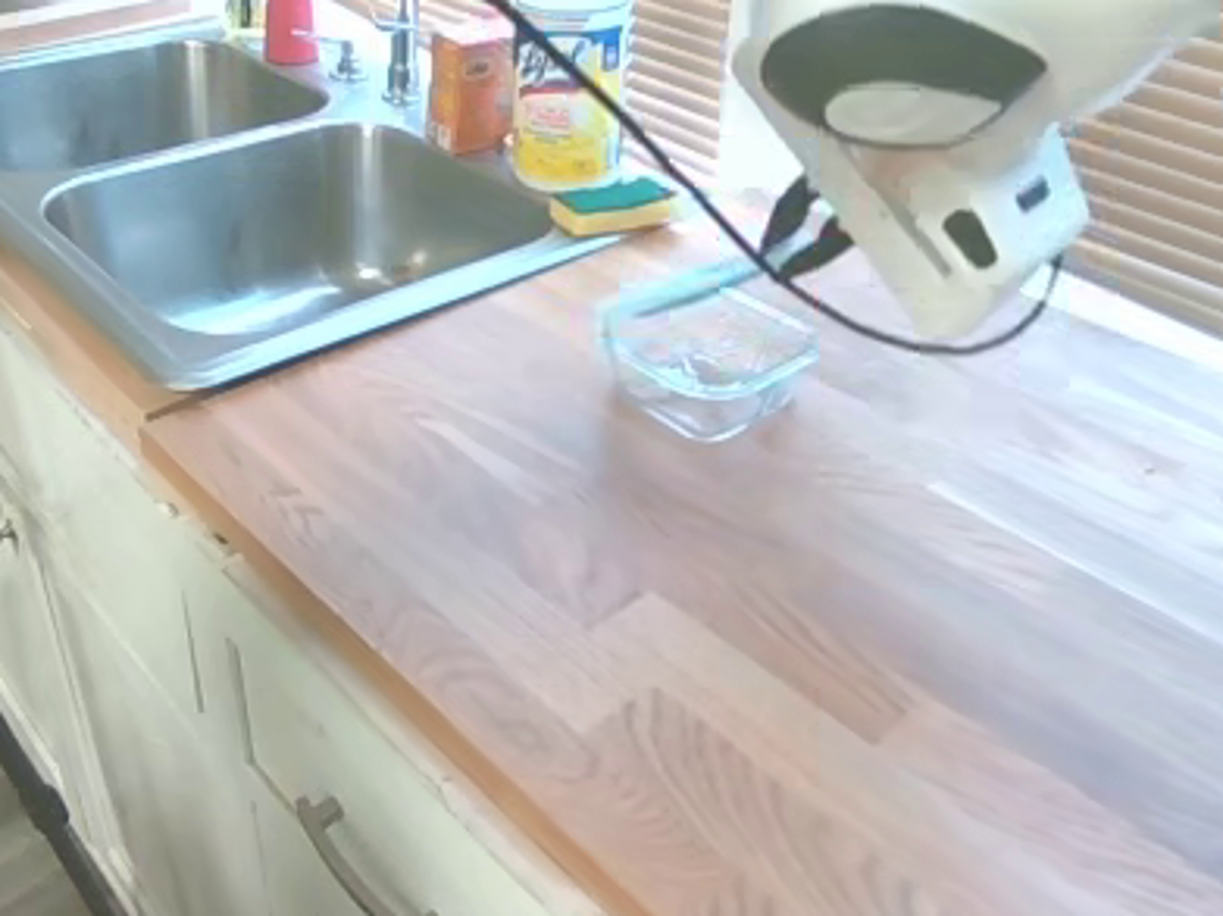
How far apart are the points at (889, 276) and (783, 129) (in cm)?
9.8
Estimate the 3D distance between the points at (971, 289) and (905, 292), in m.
0.048
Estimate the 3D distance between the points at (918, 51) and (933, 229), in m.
0.166
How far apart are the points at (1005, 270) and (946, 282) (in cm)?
5.8
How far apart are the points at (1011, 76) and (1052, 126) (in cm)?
7.1
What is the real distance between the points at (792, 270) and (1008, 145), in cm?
20.9
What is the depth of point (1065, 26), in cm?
46.2
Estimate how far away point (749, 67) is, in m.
0.673
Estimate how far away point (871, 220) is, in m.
0.650
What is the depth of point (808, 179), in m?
0.688
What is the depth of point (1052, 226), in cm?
57.9
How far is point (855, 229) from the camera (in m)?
0.663
